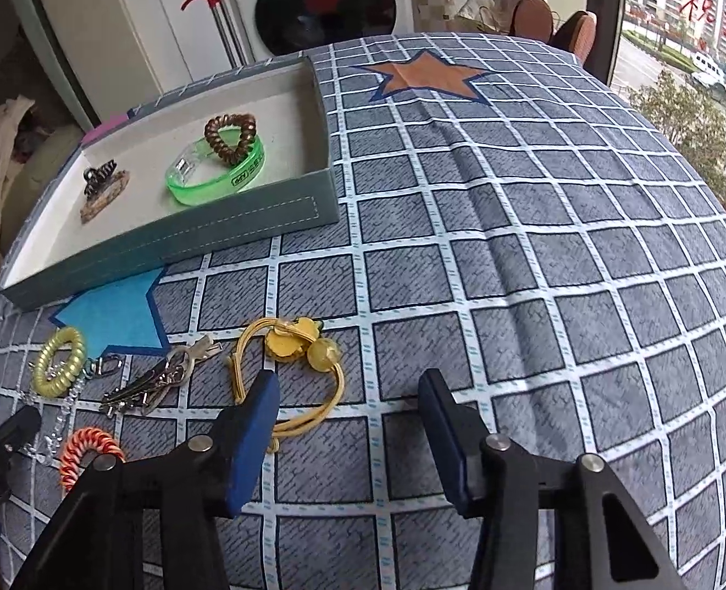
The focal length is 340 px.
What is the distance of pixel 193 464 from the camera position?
6.5 centimetres

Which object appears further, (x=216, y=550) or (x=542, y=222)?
(x=542, y=222)

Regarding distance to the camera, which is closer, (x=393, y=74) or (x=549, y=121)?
(x=549, y=121)

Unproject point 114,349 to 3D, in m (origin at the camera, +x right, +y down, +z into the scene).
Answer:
(-0.140, 0.031, 0.152)

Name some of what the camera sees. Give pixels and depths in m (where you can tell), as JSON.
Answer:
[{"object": "silver clip", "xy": [158, 379], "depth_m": 0.125}, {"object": "yellow hair tie", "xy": [296, 374]}]

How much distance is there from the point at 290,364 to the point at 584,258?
155 millimetres

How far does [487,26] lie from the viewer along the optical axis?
0.645m

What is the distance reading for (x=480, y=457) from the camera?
0.241ft

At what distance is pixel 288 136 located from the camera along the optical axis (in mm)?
233

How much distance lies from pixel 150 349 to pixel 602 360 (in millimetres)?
218

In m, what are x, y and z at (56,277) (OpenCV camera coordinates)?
(-0.206, -0.011, 0.159)

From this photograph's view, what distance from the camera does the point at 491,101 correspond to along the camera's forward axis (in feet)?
0.794

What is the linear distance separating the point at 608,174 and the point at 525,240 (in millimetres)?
112

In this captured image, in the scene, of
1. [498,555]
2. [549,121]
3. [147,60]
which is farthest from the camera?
[147,60]

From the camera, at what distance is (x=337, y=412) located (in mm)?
125

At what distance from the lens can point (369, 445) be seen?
0.117 metres

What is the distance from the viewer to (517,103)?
23.9 cm

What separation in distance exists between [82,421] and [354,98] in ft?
1.035
